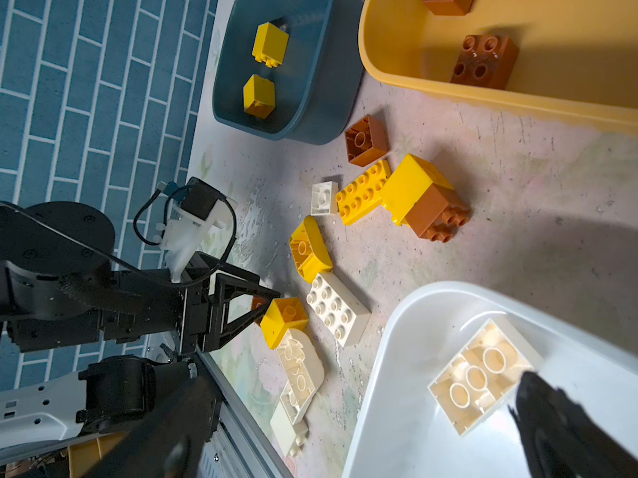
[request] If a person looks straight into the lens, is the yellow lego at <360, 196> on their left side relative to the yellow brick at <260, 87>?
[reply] yes
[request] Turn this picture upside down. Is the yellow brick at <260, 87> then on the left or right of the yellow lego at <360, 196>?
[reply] right
